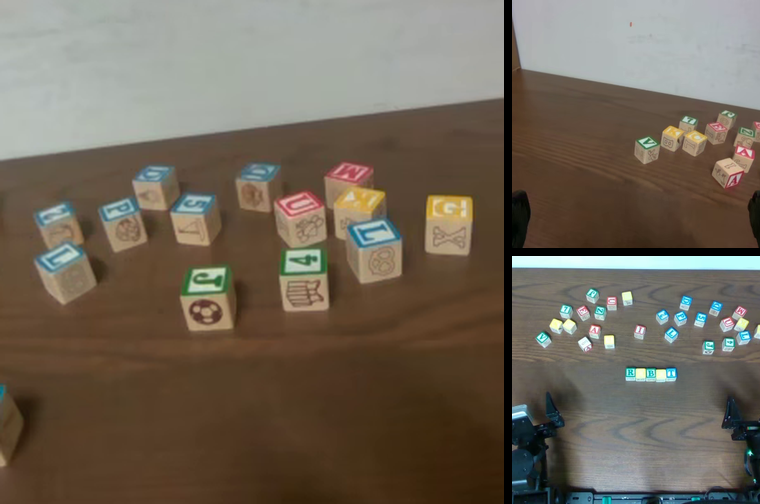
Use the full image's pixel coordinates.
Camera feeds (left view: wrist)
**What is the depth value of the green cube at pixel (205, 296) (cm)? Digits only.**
33.5

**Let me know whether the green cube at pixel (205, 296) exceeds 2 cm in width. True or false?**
true

